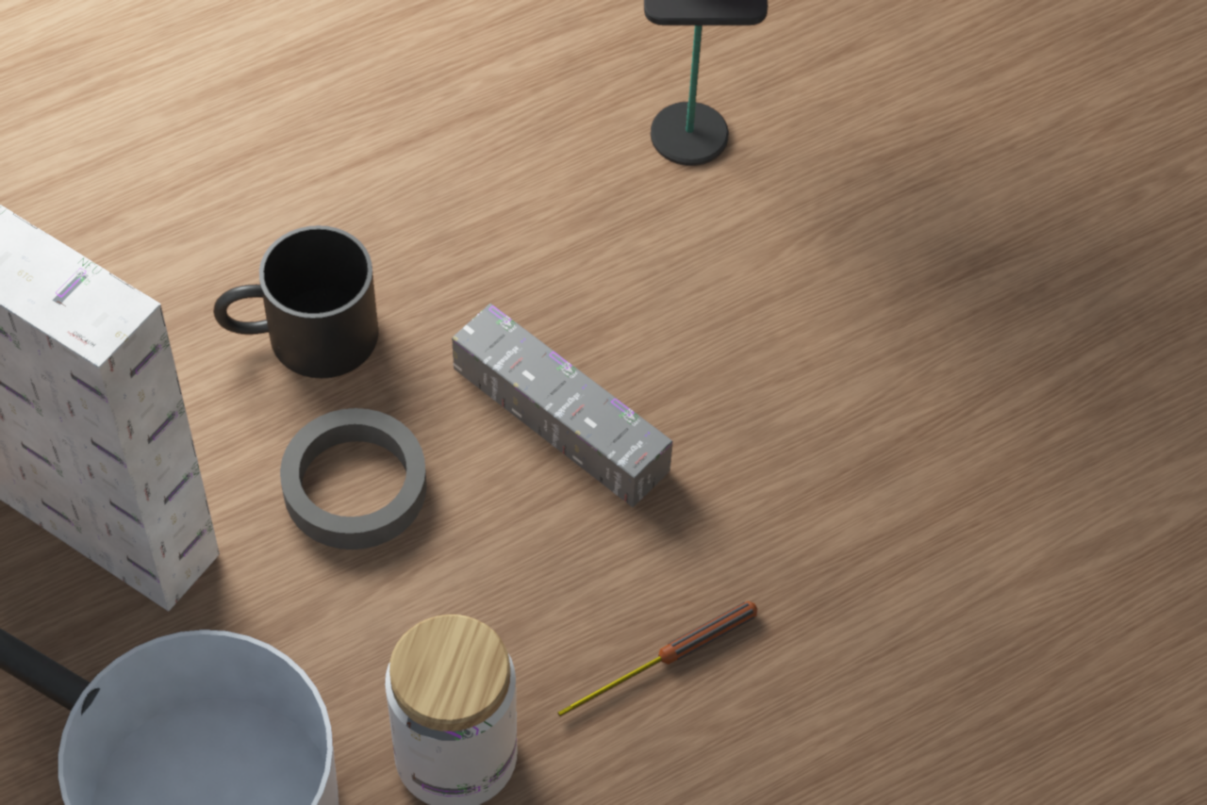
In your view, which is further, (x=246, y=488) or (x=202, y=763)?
(x=246, y=488)

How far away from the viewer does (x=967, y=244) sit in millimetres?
1833

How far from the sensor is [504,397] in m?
1.730

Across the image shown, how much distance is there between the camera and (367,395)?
174.8 cm

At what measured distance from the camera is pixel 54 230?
1.821m

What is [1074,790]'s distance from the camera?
5.232 feet

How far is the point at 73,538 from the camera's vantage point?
1659 millimetres

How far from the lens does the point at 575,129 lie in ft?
6.183

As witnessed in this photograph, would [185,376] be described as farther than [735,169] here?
No

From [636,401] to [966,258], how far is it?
0.934ft

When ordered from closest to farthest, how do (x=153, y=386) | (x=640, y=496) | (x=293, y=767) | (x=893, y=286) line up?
(x=153, y=386)
(x=293, y=767)
(x=640, y=496)
(x=893, y=286)

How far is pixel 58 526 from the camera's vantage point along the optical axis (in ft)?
5.440

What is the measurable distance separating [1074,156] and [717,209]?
28.8 centimetres

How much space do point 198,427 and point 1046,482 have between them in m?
0.613

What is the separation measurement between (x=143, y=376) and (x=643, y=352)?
1.484ft

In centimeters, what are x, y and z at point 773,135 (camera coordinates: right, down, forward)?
(13.4, -21.1, 188.6)

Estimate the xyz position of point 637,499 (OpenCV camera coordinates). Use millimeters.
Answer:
(24, 69, 1699)
